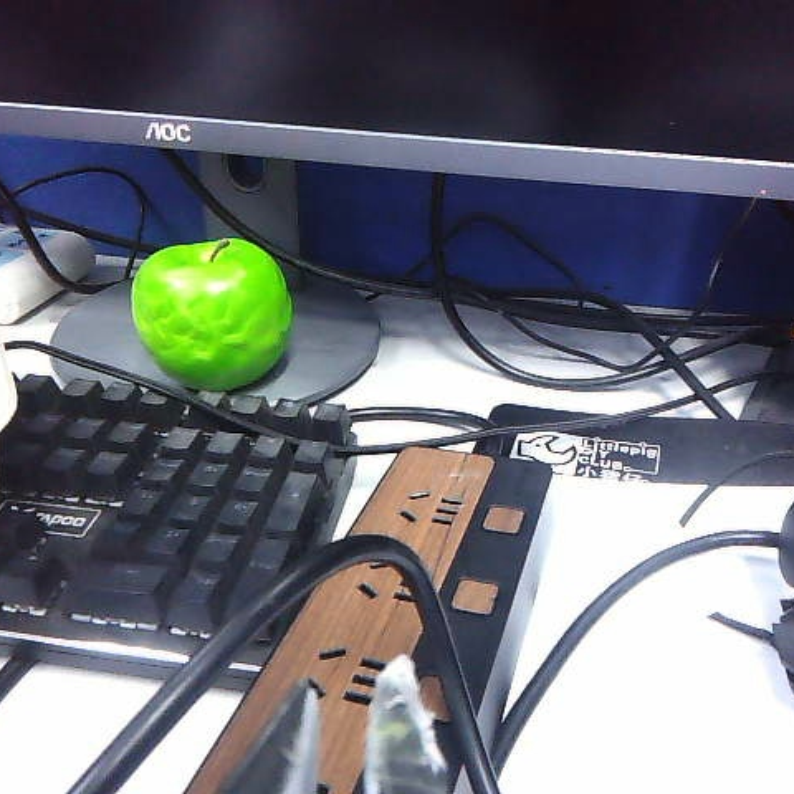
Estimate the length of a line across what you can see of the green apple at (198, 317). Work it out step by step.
Actual span: about 7.9 cm
Opposite edges: (134, 325), (291, 307)
Span in pixels = sqrt((291 - 134)^2 + (325 - 307)^2) = 158 px
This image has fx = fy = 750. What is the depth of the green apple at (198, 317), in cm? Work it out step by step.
Distance from the camera = focal length * actual span / span in pixels = 750 * 7.9 / 158 = 37.5 cm
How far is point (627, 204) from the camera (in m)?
0.52
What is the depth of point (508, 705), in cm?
25.9
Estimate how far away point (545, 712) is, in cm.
25.7
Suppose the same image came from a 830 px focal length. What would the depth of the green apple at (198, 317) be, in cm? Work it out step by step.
Distance from the camera = focal length * actual span / span in pixels = 830 * 7.9 / 158 = 41.5 cm
